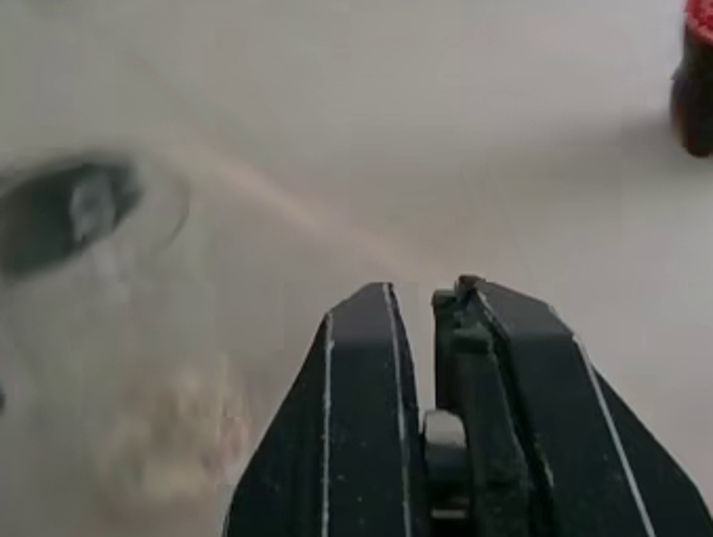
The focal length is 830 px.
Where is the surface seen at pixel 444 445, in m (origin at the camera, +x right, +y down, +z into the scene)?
(0.007, 0.015, 0.069)

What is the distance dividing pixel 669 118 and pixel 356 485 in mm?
435

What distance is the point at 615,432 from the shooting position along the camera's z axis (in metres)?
0.07

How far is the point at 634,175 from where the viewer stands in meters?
0.42

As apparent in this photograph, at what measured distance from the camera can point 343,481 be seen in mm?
62

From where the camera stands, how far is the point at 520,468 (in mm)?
65

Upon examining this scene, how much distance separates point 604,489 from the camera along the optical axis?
0.204 feet

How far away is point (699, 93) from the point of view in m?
0.40

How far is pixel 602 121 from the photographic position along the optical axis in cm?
45.4

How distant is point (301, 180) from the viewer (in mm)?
445

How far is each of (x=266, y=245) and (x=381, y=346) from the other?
34.1cm

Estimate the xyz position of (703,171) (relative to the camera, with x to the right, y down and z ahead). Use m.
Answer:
(0.174, -0.049, 0.417)

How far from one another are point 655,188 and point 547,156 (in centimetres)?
5.7

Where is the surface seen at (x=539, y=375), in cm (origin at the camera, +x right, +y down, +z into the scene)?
(1.6, 0.9, 7.2)

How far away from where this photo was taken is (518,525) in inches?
2.42
